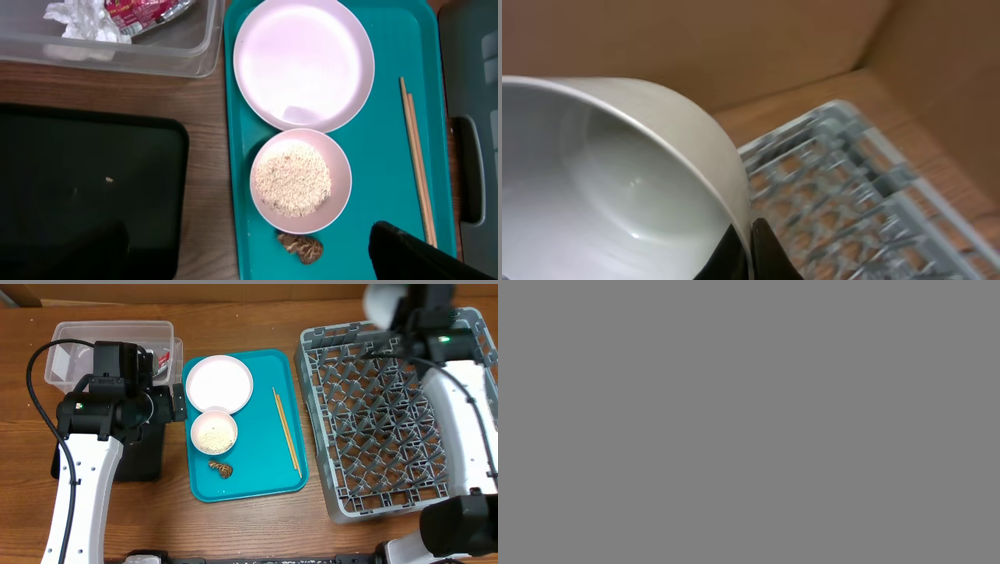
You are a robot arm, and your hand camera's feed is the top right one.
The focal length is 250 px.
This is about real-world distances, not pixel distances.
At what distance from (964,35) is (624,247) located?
1.727ft

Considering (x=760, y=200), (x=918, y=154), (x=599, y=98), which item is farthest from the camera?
(x=918, y=154)

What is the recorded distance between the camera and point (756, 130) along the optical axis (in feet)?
1.508

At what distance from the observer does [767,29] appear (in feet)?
1.312

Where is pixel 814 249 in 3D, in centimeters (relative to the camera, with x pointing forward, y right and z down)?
(36.0, 9.4, 15.8)

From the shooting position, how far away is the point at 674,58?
36.0cm

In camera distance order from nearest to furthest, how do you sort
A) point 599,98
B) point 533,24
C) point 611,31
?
point 599,98, point 533,24, point 611,31

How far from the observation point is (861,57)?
0.563 m

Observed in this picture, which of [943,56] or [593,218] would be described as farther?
[943,56]

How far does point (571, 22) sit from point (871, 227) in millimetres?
465

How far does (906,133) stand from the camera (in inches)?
19.61

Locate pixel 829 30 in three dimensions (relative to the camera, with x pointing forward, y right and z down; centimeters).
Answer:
(46.7, 15.1, -20.1)

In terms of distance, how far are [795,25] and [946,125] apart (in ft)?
1.095

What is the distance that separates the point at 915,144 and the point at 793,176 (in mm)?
267

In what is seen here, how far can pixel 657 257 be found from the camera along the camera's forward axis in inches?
5.07

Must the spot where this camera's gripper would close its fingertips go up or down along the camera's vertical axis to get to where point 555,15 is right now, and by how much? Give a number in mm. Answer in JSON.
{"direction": "up", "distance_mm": 158}

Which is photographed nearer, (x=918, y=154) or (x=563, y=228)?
(x=563, y=228)

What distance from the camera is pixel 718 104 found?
0.481 metres

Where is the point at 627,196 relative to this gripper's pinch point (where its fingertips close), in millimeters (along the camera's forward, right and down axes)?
(37, -63, -5)

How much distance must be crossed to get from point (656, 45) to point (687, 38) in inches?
1.68

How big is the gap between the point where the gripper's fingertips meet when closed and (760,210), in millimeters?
291

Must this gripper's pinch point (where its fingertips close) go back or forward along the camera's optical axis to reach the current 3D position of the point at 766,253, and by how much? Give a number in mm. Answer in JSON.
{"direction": "back", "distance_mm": 29}

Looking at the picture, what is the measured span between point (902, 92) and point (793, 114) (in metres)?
0.235

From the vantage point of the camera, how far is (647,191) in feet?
0.433

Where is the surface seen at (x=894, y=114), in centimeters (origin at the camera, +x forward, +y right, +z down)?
(51.9, 30.1, -5.0)

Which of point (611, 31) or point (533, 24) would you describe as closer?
point (533, 24)

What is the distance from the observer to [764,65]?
18.13 inches
